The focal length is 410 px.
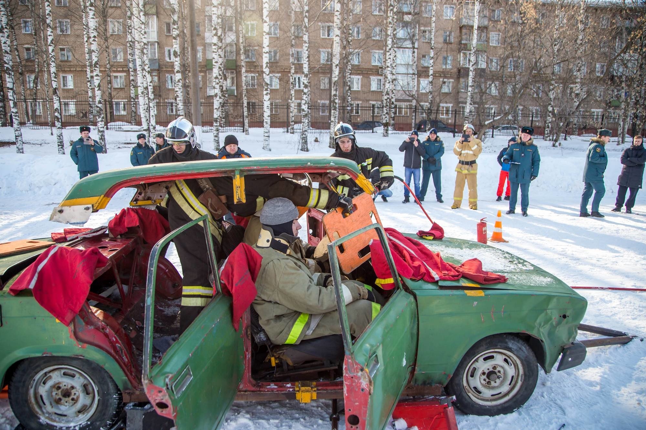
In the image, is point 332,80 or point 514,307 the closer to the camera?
point 514,307

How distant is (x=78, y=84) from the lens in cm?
3619

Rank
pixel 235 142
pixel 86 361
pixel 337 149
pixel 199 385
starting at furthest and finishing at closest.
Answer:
pixel 235 142 > pixel 337 149 > pixel 86 361 > pixel 199 385

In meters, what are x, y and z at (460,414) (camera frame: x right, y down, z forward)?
(1.04, 1.51, 3.07)

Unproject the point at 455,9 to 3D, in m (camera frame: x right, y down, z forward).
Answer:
(8.65, -13.40, 26.47)

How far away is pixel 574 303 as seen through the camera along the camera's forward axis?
304 cm

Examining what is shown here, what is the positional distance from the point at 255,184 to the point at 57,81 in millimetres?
17944

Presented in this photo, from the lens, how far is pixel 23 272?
8.48ft

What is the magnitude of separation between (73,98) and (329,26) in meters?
23.5

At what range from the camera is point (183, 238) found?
3.37 m

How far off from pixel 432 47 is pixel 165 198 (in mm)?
25185

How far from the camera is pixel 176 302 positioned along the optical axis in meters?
4.39

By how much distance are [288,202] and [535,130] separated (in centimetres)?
3722

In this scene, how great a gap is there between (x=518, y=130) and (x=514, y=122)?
5419 mm

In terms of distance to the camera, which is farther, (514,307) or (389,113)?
(389,113)

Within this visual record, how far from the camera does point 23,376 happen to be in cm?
276

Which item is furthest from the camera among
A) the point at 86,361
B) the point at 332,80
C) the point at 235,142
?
the point at 332,80

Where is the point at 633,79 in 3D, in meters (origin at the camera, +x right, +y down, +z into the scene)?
(18.76, -8.18, 24.58)

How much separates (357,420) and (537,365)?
175 centimetres

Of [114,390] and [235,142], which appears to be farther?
[235,142]

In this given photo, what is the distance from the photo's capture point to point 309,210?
4250 millimetres

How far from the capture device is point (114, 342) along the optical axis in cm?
276

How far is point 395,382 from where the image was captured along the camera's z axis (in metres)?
2.51
